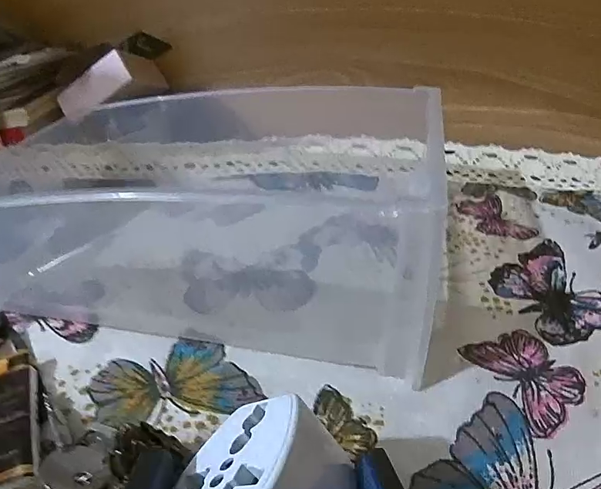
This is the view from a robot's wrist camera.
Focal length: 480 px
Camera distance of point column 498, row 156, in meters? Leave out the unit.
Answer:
0.332
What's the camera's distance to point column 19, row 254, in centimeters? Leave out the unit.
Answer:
20.0
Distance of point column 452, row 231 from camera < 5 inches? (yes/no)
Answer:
no
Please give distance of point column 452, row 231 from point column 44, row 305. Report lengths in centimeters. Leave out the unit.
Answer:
22.9
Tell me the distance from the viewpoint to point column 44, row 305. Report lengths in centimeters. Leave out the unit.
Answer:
21.9
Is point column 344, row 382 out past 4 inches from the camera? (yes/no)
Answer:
yes
